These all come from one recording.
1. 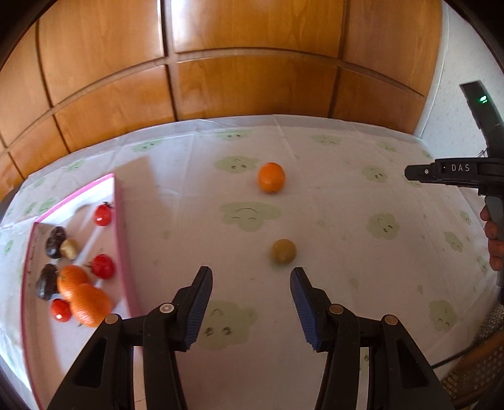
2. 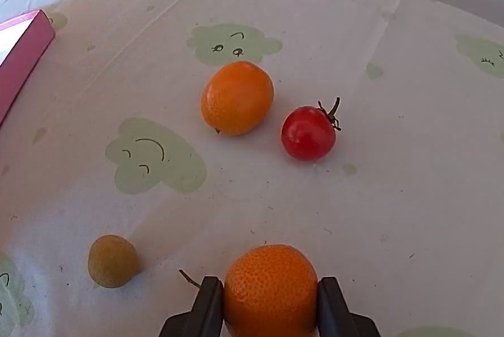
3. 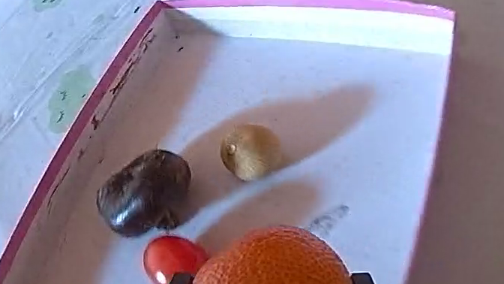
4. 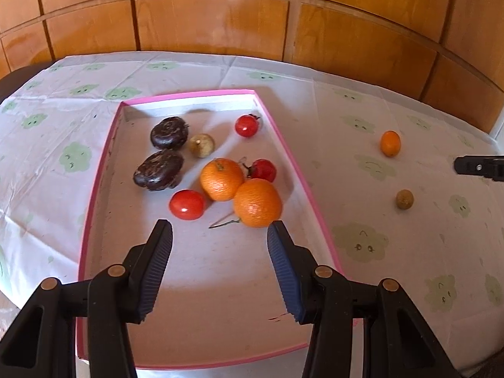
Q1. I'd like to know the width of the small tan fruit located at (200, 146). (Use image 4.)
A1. Looks like 2.6 centimeters.

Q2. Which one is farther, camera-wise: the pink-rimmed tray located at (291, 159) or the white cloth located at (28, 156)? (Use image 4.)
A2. The farther one is the white cloth.

